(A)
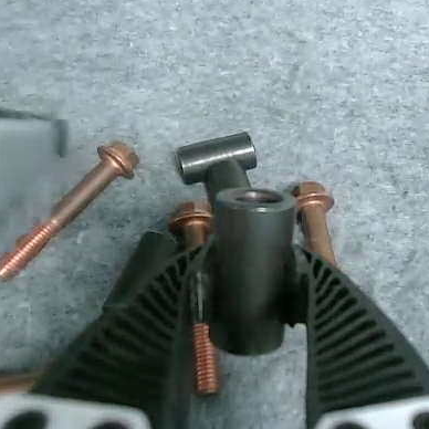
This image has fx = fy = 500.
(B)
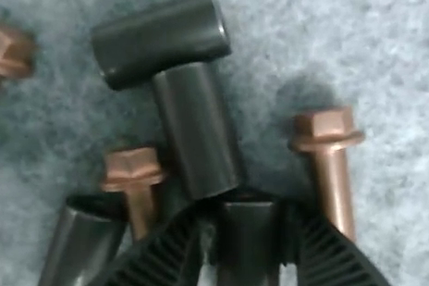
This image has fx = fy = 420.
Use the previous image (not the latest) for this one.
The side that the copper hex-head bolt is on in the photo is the right.
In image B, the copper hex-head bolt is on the right.
